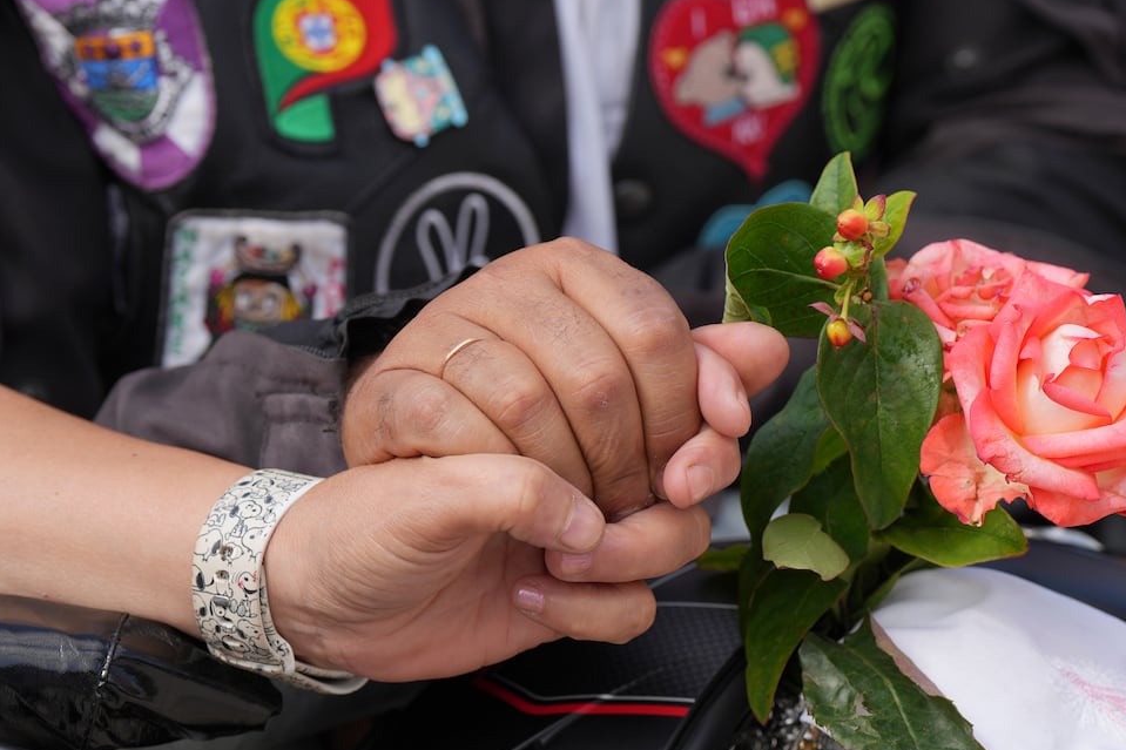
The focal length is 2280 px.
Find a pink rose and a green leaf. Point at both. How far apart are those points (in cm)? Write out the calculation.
Pink rose: at (1060, 407), depth: about 55.6 cm
Green leaf: at (884, 401), depth: about 57.4 cm
Difference across the image: about 4.2 cm
Depth difference = 57.4 - 55.6 = 1.8 cm
Distance = sqrt(difference across the image^2 + depth difference^2) = sqrt(4.2^2 + 1.8^2) = 4.6 cm
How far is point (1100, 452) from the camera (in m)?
0.549
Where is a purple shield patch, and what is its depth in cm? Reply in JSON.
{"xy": [127, 63], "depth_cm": 77.2}
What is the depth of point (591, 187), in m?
0.911
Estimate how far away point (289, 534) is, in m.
0.596
